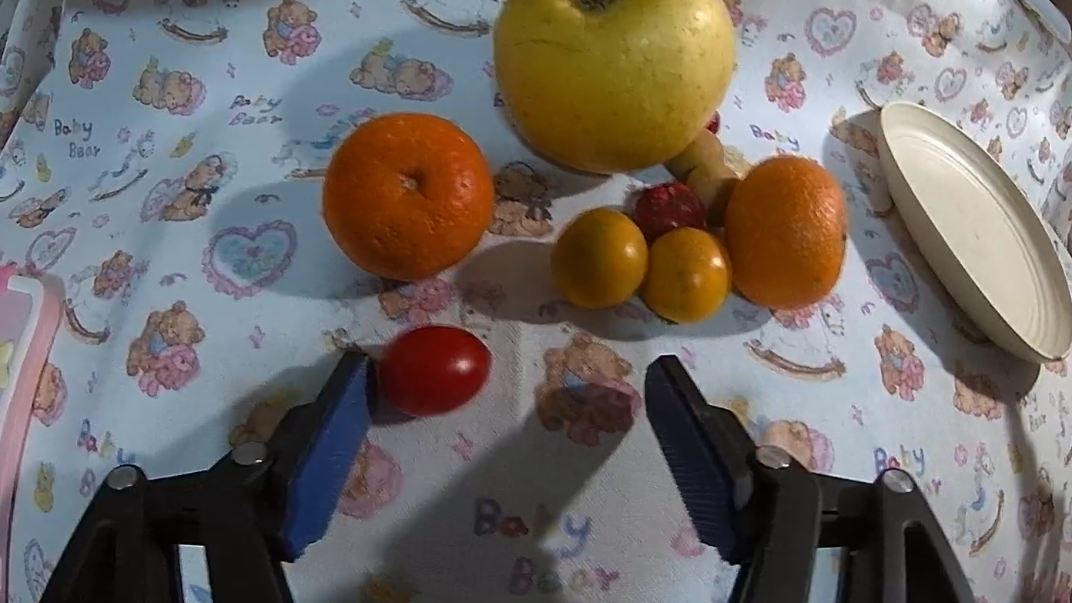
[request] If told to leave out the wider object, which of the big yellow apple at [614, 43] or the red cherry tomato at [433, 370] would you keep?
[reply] the red cherry tomato
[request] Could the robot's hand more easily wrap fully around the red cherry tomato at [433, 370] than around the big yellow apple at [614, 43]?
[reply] yes
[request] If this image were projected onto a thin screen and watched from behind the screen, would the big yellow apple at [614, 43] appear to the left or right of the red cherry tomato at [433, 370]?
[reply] left
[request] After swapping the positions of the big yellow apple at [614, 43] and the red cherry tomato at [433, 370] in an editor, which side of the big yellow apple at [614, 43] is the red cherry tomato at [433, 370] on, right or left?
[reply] right
